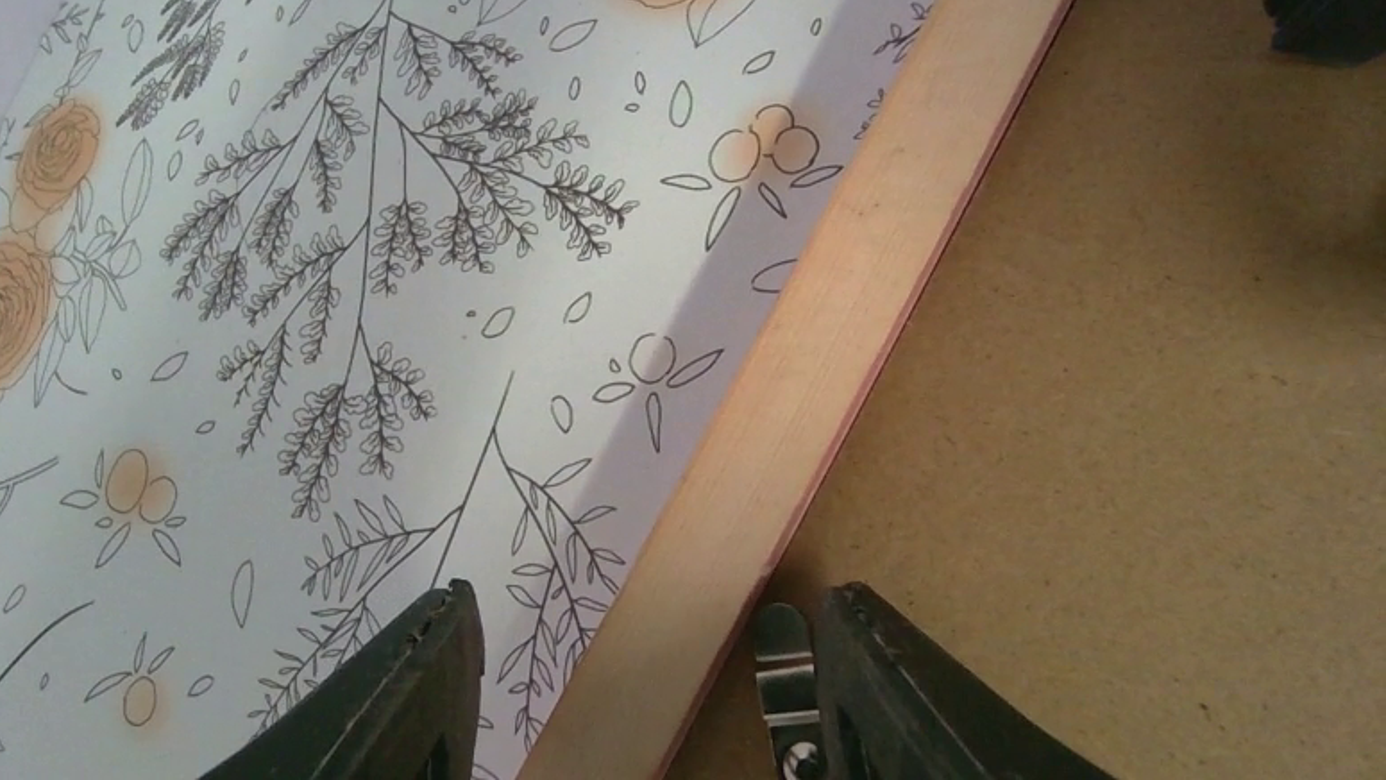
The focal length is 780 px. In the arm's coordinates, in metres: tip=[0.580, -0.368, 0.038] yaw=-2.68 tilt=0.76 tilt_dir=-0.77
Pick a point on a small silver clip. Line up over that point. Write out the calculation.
Small silver clip: at (782, 675)
Going straight down, the gripper lands at: (652, 626)
Offset right in the image ≈ 0.015 m
Offset up in the image ≈ -0.006 m
Image right, in the arm's axes = (cos(yaw), sin(yaw)) = (cos(-2.68), sin(-2.68)) = (-0.895, -0.445)
Image up, in the arm's axes = (-sin(yaw), cos(yaw)) = (0.445, -0.895)
Move = offset right * image right + offset up * image up = 0.015 * (-0.895, -0.445) + (-0.006) * (0.445, -0.895) = (-0.016, -0.001) m
Goal = tip + move = (0.580, -0.368) + (-0.016, -0.001) = (0.564, -0.369) m
Distance to move = sqrt((-0.016)^2 + (-0.001)^2) = 0.016 m
Already lined up (within 0.02 m)? 0.016 < 0.02, so yes
